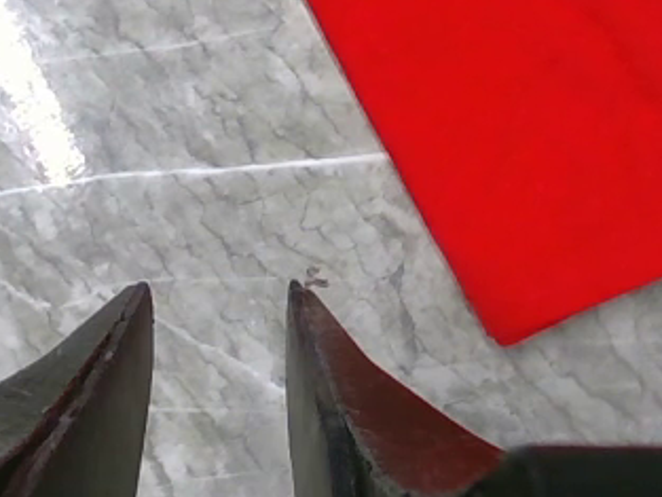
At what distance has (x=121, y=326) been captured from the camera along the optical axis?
121mm

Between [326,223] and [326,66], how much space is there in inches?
1.89

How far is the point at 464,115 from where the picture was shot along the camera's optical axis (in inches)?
9.81

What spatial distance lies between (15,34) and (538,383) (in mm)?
197

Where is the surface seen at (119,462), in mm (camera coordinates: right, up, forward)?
(-30, -31, 118)

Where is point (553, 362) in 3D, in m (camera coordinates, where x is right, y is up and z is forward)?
(0.066, -0.034, 0.259)

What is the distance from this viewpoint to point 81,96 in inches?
10.14

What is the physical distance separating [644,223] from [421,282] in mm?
65

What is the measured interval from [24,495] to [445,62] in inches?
7.99

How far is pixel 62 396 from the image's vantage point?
0.305 feet

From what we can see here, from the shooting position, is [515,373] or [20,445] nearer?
[20,445]

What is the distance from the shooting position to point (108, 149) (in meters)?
0.26

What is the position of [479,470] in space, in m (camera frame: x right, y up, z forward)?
(0.012, -0.018, 0.072)

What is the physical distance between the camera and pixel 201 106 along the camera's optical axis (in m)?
0.26

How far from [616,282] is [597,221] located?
0.02m

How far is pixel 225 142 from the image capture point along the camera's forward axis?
25.7cm

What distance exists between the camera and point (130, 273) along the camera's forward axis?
0.26m

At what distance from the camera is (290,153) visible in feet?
0.84

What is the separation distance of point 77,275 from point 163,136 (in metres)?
0.05

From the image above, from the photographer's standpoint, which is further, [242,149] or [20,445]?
[242,149]

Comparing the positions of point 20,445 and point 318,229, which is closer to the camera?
point 20,445
